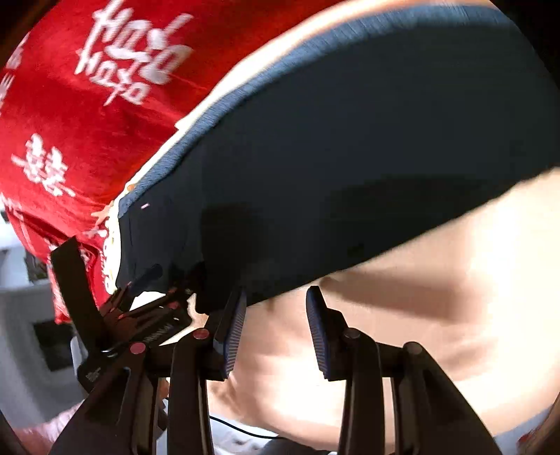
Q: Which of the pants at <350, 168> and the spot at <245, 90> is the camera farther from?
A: the spot at <245, 90>
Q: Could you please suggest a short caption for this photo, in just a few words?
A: Robot gripper over dark clothing
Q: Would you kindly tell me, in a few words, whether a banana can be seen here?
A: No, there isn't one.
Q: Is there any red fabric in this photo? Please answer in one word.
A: Yes
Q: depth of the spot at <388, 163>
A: 14.1 cm
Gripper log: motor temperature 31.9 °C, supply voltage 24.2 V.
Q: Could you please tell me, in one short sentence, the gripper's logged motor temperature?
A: The gripper's logged motor temperature is 31.9 °C.
